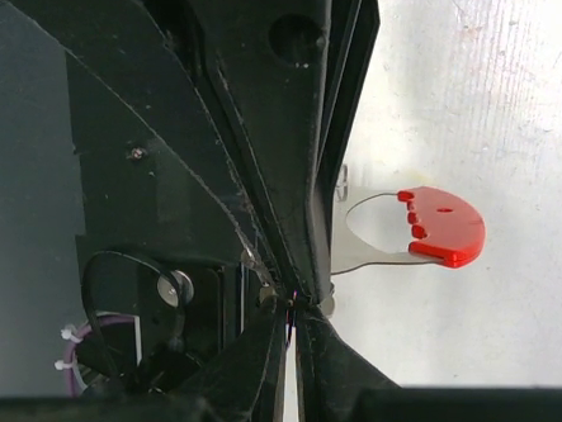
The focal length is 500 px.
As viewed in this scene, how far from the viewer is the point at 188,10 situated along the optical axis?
0.241 ft

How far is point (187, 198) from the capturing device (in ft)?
1.241

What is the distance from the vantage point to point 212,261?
0.384 metres

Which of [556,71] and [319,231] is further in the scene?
[556,71]

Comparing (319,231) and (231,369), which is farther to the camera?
(319,231)

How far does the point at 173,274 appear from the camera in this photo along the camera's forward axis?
15.08 inches

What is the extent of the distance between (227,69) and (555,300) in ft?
1.048

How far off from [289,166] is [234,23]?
32mm

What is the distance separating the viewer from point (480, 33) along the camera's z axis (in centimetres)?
30.4

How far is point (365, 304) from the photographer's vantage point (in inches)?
14.07

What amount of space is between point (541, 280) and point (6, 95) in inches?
16.46

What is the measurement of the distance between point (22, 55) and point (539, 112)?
0.369 m

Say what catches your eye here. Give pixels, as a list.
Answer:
- keyring (442, 226)

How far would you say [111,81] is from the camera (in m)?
0.083

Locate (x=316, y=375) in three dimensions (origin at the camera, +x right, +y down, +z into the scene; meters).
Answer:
(0.006, 0.028, 0.084)

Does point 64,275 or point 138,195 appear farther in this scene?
point 64,275

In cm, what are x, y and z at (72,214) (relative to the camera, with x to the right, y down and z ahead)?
(-16.8, 0.4, 41.0)

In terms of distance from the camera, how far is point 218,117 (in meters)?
0.089
